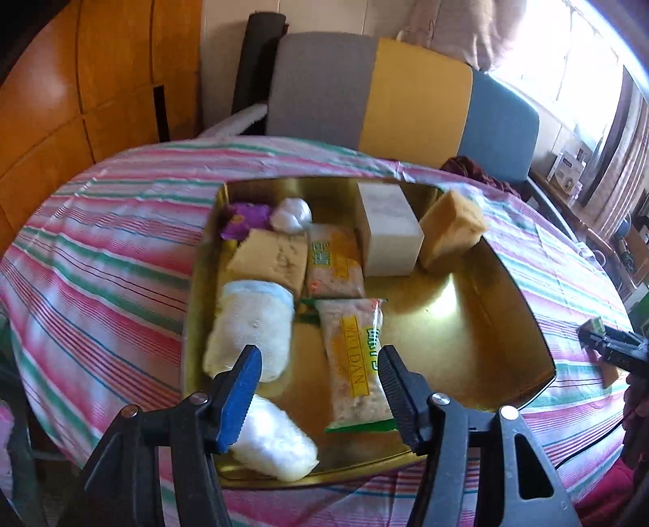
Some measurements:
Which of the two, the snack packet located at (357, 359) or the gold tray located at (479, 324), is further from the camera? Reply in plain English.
Ranking the snack packet located at (357, 359) and the gold tray located at (479, 324) by depth, the farther comes out as the gold tray.

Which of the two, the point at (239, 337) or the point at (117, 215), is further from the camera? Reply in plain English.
Ranking the point at (239, 337) and the point at (117, 215) by depth, the farther comes out as the point at (117, 215).

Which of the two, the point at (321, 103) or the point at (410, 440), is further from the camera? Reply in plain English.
Ranking the point at (321, 103) and the point at (410, 440) by depth, the farther comes out as the point at (321, 103).

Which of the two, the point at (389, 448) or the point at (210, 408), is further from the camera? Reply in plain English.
Ranking the point at (389, 448) and the point at (210, 408) by depth, the farther comes out as the point at (389, 448).

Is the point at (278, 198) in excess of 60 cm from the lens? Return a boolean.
false

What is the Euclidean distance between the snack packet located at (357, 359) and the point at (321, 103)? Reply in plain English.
distance from the snack packet located at (357, 359) to the point at (321, 103) is roughly 92.0 cm

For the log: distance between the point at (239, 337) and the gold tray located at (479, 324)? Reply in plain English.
The distance of the point at (239, 337) from the gold tray located at (479, 324) is about 22.4 cm.

